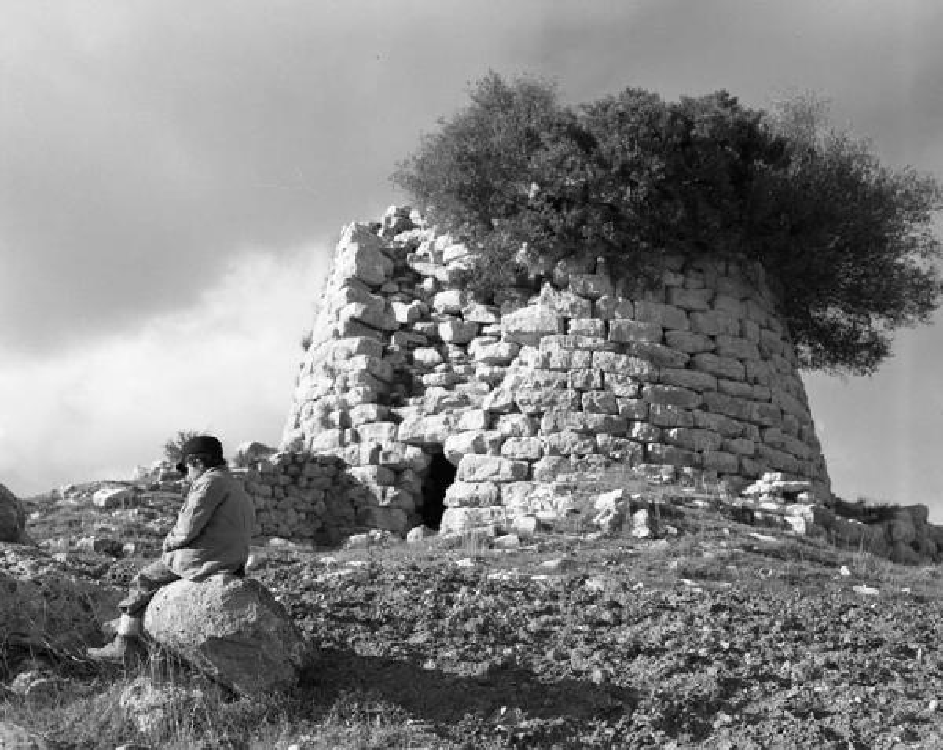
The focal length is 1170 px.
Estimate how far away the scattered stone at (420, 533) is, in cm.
1168.8
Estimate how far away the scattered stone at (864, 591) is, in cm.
915.6
